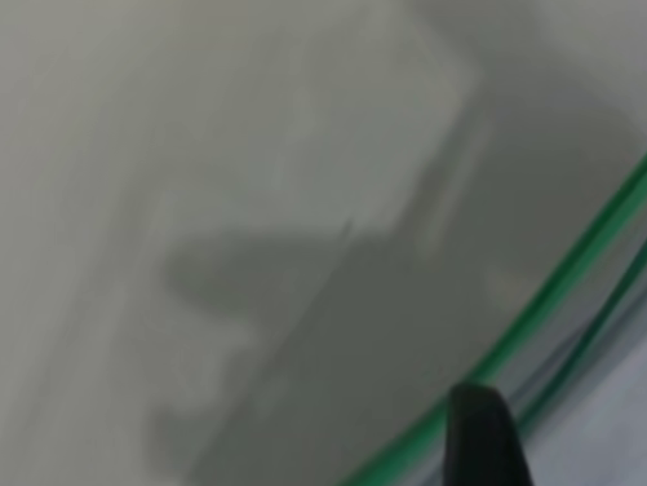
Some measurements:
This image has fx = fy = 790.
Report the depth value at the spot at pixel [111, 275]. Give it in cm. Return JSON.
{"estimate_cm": 31.8}
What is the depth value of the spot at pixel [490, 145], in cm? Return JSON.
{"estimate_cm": 31.9}
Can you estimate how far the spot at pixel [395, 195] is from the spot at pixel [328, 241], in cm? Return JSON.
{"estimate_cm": 3.3}
